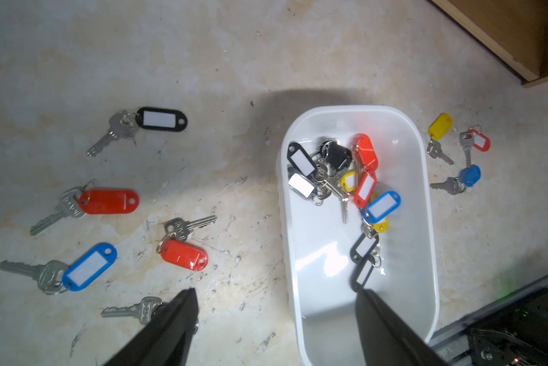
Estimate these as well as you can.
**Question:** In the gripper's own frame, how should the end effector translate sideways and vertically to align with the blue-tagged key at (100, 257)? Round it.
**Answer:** It's 18 centimetres to the left and 6 centimetres down.

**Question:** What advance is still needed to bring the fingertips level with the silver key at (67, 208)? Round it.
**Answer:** Still 10 centimetres.

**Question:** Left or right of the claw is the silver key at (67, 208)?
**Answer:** For the silver key at (67, 208), it's left.

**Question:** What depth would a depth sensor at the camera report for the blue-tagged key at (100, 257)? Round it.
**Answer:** Looks like 20 centimetres.

